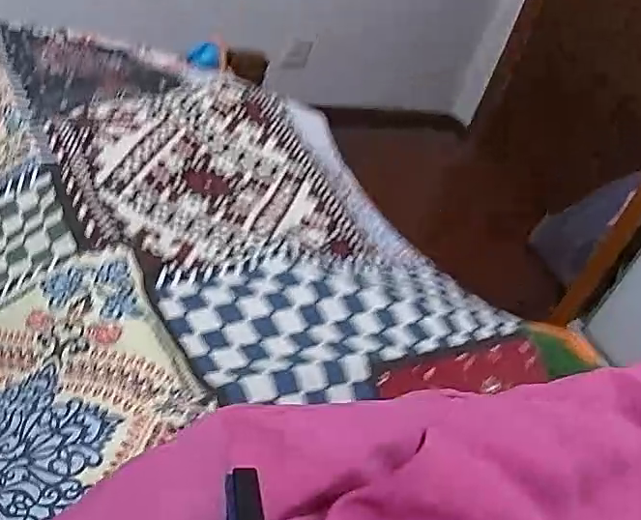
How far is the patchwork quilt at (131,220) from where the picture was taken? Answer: 0.36 metres.
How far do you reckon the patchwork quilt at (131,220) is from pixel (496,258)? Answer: 1.50 metres.
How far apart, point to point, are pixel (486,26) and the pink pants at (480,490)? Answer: 2.31 metres.
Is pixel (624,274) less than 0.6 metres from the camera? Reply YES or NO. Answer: NO.
